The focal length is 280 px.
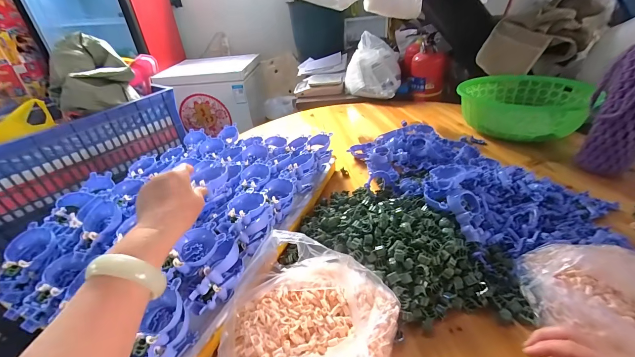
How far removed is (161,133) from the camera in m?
1.356

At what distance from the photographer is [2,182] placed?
38.40 inches

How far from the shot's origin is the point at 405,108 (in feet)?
3.757

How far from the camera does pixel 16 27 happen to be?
1.657 meters

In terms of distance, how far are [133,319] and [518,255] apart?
512 millimetres

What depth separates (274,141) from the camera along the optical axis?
29.52 inches

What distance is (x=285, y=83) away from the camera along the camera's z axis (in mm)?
2281

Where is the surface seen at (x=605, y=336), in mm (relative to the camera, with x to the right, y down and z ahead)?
(332, 183, 322)

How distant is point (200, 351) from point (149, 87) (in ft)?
4.901

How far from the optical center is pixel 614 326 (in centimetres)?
32.4

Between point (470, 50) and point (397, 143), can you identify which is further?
point (470, 50)

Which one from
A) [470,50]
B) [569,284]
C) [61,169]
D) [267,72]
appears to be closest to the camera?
[569,284]

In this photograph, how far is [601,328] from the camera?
1.073 ft

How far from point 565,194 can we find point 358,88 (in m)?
0.861

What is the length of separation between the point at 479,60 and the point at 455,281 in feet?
3.539

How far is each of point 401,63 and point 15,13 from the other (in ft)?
7.412

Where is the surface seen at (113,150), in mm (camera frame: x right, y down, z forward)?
(-887, -124, 1215)

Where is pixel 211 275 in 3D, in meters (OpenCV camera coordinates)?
(-0.144, 0.132, 0.380)

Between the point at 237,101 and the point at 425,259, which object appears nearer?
the point at 425,259

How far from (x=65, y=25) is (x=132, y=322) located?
2388 mm

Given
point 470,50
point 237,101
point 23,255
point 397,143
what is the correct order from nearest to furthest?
point 23,255 → point 397,143 → point 470,50 → point 237,101

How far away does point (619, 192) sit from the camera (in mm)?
589
